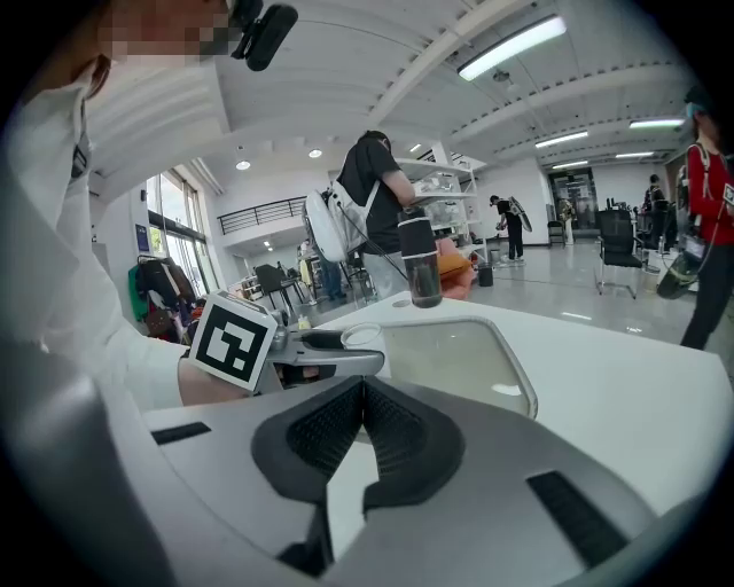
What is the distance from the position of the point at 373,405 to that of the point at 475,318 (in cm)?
30.6

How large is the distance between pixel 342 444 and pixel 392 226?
81.7 centimetres

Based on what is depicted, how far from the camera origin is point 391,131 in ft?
7.007

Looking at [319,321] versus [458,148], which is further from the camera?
[458,148]

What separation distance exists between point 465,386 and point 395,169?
835 mm

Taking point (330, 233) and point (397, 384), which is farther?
point (330, 233)

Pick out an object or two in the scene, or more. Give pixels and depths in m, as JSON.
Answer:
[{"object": "dark tumbler", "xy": [421, 265], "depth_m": 0.406}]

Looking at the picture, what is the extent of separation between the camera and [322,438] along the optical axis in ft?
0.220

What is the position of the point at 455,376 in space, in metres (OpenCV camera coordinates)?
(0.118, 0.111, 0.201)

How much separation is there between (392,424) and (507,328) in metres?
0.301

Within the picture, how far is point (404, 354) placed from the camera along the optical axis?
0.914ft

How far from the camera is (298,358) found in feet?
0.494

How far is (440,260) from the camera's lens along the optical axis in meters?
1.471

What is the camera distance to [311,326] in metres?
1.955

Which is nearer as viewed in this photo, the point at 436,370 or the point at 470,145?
the point at 436,370

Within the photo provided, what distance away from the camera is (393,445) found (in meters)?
0.071

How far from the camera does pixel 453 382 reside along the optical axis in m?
0.194

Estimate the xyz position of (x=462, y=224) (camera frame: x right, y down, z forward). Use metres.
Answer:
(1.425, -1.007, 2.274)
